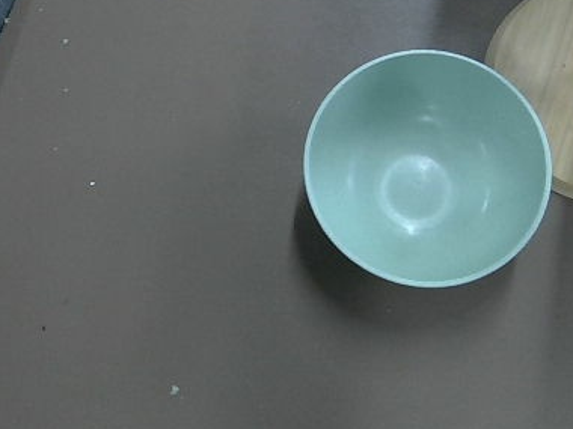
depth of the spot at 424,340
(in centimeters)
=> 41.5 centimetres
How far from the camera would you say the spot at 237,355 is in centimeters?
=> 42.4 centimetres
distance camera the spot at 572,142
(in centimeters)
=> 41.8 centimetres
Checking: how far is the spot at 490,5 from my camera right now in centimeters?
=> 45.2 centimetres
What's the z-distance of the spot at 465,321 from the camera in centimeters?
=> 41.5 centimetres
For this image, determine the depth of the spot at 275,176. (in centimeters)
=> 44.3 centimetres
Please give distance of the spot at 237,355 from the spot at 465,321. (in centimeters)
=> 13.7 centimetres
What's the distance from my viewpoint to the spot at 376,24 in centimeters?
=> 45.6 centimetres
